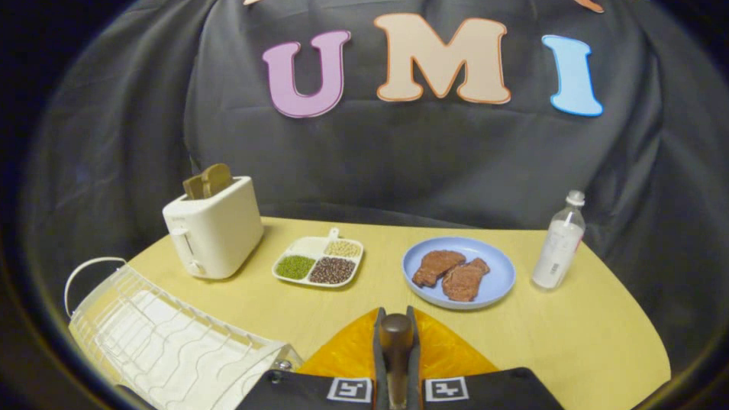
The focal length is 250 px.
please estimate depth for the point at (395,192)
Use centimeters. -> 69.6cm
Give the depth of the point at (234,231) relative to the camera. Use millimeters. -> 458mm
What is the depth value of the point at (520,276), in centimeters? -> 37.2cm
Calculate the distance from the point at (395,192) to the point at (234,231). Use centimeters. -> 43.4cm
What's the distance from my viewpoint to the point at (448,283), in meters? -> 0.367m
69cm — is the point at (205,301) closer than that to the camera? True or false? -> True
